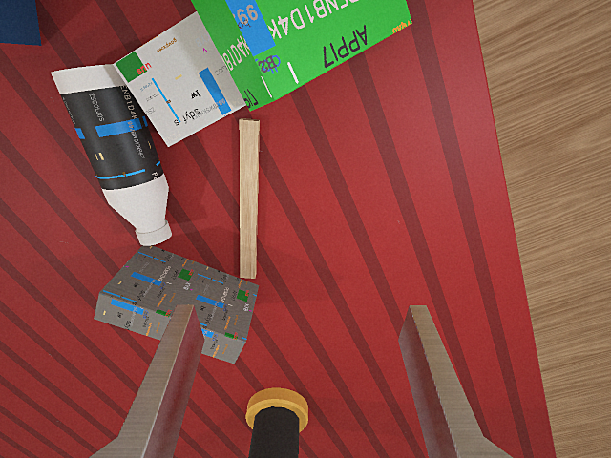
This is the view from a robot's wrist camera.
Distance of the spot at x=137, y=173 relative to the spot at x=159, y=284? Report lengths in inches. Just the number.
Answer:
4.3
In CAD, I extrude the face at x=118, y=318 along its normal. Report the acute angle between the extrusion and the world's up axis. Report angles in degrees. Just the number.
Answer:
0
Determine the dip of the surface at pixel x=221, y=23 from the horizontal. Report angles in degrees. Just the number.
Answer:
57
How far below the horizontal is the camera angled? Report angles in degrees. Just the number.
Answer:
63
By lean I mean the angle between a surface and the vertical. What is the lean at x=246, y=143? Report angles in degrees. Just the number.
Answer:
90
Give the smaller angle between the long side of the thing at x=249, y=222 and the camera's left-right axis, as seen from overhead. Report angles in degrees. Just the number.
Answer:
85
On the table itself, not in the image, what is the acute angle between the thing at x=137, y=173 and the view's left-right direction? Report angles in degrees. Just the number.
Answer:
83
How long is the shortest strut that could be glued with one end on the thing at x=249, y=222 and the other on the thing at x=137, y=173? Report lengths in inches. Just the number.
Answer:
2.6
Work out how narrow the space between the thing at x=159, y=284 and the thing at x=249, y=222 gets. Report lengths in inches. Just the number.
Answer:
0.3
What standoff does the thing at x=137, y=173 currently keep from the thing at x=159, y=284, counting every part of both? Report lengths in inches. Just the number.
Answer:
0.9
